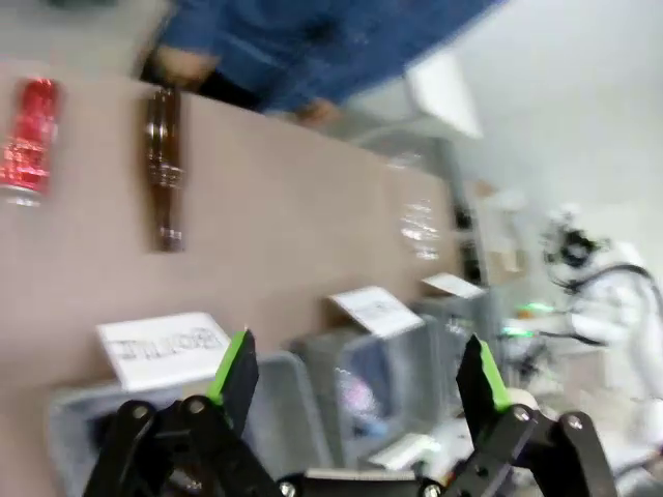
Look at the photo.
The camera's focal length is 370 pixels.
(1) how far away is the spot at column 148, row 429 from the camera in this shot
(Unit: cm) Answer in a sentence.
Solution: Seen from the camera, the spot at column 148, row 429 lies at a depth of 9 cm.
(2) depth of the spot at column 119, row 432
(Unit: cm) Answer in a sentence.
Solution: Seen from the camera, the spot at column 119, row 432 lies at a depth of 8 cm.
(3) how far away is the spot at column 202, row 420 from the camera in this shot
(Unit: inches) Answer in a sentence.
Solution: The depth of the spot at column 202, row 420 is 4 in.
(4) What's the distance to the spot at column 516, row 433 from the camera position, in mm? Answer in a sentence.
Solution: From where the picture was taken, the spot at column 516, row 433 is about 85 mm away.
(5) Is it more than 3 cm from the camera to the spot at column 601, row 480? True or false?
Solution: true
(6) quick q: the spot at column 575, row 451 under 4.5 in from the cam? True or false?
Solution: true
